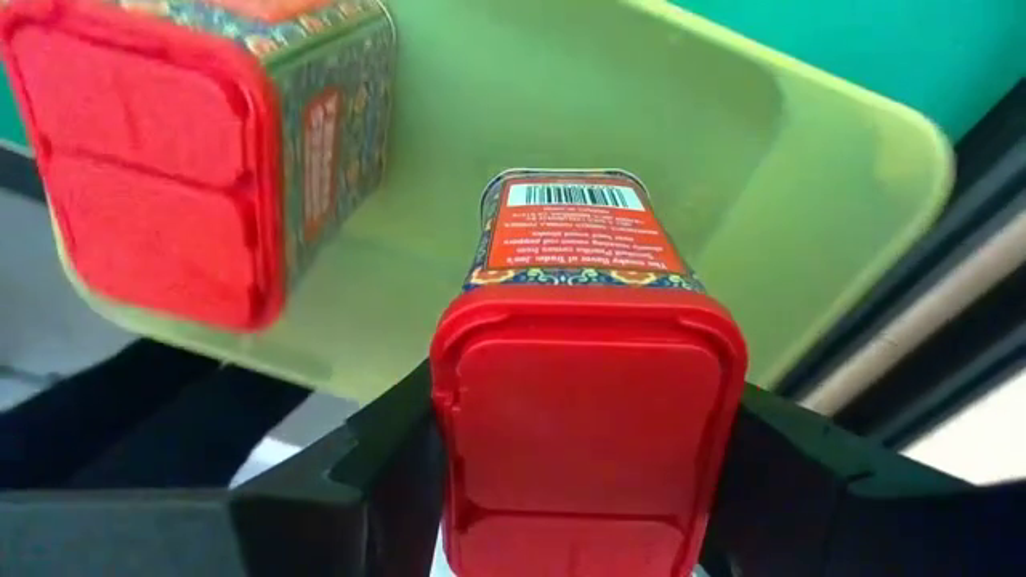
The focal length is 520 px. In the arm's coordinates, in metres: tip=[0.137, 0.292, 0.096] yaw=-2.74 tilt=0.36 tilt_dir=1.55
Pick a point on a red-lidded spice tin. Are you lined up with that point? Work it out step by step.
Red-lidded spice tin: at (585, 419)
Where the gripper would land: (568, 380)
Gap right in the image ≈ 0.004 m
Gap up in the image ≈ 0.019 m, ignoring height (the point only appears below the landing spot because of the viewpoint)
Image right, in the arm's axes = (cos(yaw), sin(yaw)) = (cos(-2.74), sin(-2.74)) = (-0.920, -0.391)
Image up, in the arm's axes = (-sin(yaw), cos(yaw)) = (0.391, -0.920)
Move = gap right × image right + gap up × image up = 0.004 × (-0.920, -0.391) + 0.019 × (0.391, -0.920) = (0.004, -0.019) m
Goal = tip + move = (0.137, 0.292) + (0.004, -0.019) = (0.141, 0.273) m
Distance to move = √(0.004² + (-0.019)²) = 0.019 m
Lined up (within 0.02 m)? 0.019 < 0.02, so yes
